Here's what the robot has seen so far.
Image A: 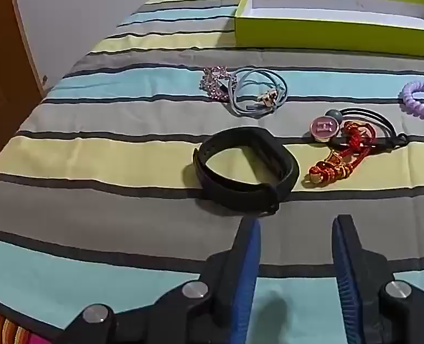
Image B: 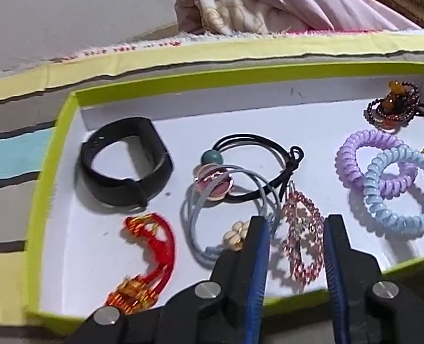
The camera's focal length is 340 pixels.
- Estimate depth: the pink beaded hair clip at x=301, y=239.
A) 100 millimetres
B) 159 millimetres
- B
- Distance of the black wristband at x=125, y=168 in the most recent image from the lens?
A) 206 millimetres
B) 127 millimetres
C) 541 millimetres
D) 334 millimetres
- A
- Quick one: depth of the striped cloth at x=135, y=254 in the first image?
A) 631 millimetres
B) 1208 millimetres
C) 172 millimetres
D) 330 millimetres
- C
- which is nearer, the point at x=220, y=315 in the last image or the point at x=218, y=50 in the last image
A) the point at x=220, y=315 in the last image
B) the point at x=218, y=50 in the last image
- A
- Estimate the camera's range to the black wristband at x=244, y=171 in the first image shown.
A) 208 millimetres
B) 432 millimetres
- A
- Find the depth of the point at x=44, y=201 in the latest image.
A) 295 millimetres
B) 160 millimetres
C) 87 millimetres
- B
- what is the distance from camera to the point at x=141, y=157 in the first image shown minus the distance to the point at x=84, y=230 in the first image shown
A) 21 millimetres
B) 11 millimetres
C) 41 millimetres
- C
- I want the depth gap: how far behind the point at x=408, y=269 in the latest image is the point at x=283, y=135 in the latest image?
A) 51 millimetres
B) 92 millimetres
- B
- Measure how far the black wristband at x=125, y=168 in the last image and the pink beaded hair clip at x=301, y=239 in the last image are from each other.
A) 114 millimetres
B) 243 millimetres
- A
